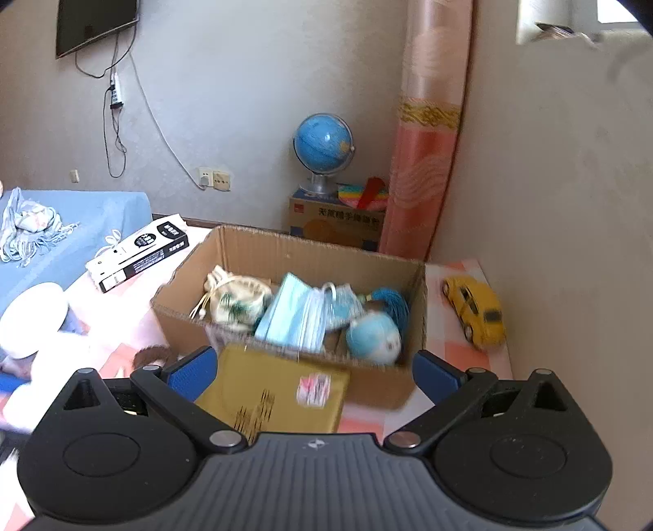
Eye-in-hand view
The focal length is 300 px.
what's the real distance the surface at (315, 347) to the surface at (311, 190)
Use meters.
approx 0.907 meters
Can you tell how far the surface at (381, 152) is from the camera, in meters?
The surface at (381, 152) sits about 1.074 meters away.
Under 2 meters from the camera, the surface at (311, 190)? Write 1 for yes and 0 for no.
1
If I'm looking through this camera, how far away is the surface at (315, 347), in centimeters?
Somewhere near 23.8 centimeters.
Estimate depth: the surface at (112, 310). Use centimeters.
I'd estimate 31.1 centimeters.
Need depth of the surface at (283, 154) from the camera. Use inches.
45.6 inches, roughly.
